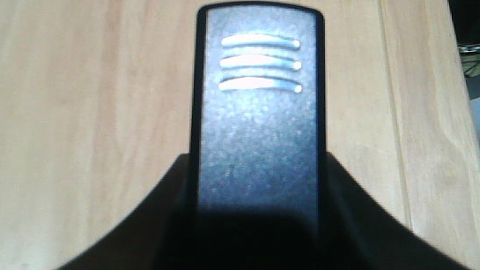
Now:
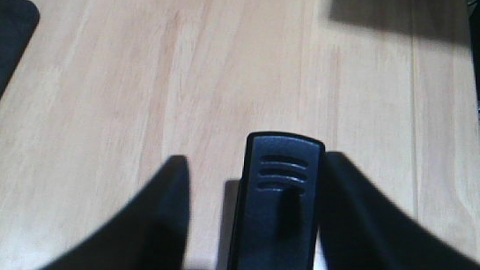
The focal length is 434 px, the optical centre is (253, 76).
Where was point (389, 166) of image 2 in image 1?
[366, 112]
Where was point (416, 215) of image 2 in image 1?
[400, 159]
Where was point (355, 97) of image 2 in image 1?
hidden
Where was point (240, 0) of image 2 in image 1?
out of view
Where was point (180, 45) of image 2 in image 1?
[125, 18]
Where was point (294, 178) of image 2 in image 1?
moved
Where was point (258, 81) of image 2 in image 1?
hidden
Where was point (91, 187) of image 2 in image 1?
[43, 183]
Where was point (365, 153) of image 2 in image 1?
[339, 102]
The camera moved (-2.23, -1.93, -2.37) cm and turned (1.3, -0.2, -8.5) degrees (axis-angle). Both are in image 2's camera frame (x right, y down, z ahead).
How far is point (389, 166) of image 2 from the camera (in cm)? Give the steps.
Match in image 1: (366, 112)
Lens distortion: small
With the camera's turn undone = (366, 112) rotated by (-1.3, 0.2, 8.5) degrees = (361, 138)
Shift in x = 361 - 389 = -28 px
Pixels from centre = 361 - 253 = 108 px
Depth = (focal length * move right - pixels from centre * move ahead) / shift = (434 * (-2.23) - 108 * (-2.37)) / (-28) = (-967.82 - (-255.96)) / (-28) = -711.86 / (-28) = 25.4 cm
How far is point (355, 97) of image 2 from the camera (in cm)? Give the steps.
Match in image 1: hidden, so can't triangulate
Estimated depth ≈ 27.4 cm
